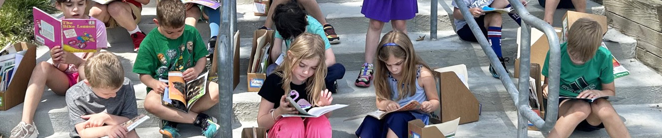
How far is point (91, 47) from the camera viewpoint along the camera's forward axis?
3.94 meters

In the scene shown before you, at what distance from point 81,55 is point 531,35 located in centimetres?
263

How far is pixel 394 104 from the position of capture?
3663 mm

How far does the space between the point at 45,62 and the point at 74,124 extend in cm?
64

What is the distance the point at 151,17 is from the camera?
4.98m

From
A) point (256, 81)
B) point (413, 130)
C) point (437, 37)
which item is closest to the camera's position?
point (413, 130)

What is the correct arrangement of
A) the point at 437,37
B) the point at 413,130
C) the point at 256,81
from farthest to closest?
the point at 437,37
the point at 256,81
the point at 413,130

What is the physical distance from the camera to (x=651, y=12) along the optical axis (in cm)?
458

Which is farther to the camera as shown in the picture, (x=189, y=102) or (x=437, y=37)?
(x=437, y=37)

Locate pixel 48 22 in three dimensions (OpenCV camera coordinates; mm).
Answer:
(-1488, -245, 3863)

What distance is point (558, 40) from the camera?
309cm

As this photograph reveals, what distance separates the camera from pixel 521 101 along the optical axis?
3521 mm

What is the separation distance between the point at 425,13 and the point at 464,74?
0.98 meters

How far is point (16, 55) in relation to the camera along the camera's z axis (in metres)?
3.99

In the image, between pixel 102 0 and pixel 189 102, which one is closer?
pixel 189 102

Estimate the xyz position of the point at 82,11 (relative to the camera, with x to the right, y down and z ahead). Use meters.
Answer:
(-1.44, -0.34, 4.25)

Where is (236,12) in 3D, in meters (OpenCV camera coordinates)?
(-0.62, -0.37, 4.83)

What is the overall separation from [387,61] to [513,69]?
133cm

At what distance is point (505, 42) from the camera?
473cm

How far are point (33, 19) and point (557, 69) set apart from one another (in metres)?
3.55

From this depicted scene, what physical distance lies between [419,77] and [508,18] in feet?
5.04

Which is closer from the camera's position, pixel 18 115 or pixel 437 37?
pixel 18 115

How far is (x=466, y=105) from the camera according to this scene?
4.04 metres
